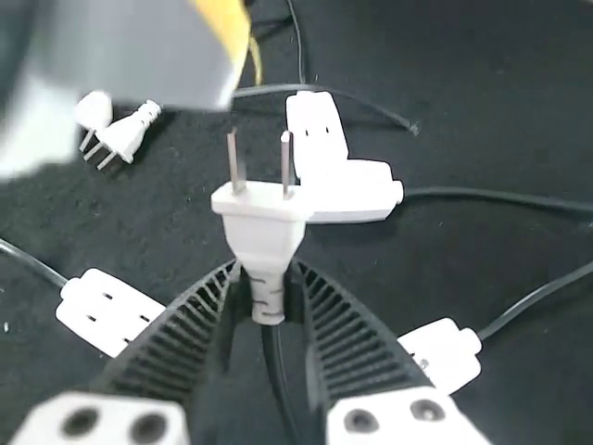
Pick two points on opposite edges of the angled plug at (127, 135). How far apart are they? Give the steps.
Real size ≈ 2.1 cm
Endpoints: (109, 126), (140, 143)
Size in pixels = √((140 − 109)² + (143 − 126)²) = 35 px
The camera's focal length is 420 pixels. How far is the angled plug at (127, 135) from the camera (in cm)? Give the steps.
Distance from the camera = focal length × real size ÷ size in pixels = 420 × 2.1 ÷ 35 = 25.2 cm
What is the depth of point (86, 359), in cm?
20.6
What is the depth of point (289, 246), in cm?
11.0
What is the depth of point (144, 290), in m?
0.222
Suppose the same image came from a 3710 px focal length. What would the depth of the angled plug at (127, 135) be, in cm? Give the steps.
Distance from the camera = focal length × real size ÷ size in pixels = 3710 × 2.1 ÷ 35 = 222.6 cm
